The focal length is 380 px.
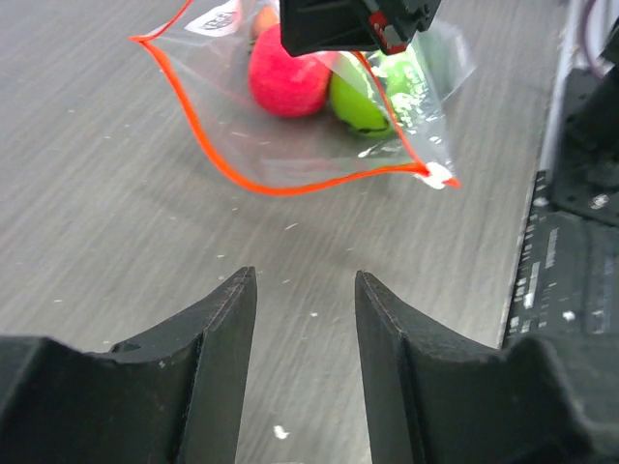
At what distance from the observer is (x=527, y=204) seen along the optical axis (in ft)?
1.073

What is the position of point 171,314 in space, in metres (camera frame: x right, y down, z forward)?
(-0.100, 0.058, 0.273)

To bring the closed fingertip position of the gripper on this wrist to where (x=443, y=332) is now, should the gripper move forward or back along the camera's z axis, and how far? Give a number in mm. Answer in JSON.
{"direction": "back", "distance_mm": 63}

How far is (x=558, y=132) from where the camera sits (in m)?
0.365

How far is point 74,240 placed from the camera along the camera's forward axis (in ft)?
0.993

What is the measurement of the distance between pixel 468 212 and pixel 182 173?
0.252m

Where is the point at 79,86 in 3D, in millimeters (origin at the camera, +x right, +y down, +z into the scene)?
(-242, -155, 396)

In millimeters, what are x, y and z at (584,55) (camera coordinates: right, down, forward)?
(302, -196, 412)

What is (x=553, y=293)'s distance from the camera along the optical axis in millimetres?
284

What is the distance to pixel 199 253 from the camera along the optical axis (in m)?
0.298

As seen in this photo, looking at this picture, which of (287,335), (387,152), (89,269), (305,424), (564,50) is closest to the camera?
(305,424)

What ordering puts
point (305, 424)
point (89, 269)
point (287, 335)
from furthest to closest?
point (89, 269), point (287, 335), point (305, 424)

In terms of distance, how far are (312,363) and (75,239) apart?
21.3 centimetres

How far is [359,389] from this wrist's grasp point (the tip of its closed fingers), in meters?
0.136

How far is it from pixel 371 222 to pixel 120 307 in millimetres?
204

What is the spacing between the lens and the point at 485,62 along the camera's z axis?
427 millimetres

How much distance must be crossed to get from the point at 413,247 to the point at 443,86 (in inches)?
7.12

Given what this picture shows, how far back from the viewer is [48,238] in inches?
11.92

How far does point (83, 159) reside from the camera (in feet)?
1.135

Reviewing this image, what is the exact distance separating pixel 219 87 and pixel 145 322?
0.254 m

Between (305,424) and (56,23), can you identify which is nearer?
(305,424)

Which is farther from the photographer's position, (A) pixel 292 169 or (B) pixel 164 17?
(B) pixel 164 17

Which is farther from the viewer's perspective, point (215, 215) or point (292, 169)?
point (292, 169)

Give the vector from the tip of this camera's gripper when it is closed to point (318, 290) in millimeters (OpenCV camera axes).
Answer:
(9, 25, 134)

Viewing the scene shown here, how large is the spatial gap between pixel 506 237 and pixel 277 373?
21.2 centimetres

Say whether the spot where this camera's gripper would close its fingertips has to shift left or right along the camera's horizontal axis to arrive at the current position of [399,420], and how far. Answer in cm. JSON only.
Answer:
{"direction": "right", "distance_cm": 2.0}

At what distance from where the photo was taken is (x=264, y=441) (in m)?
0.233
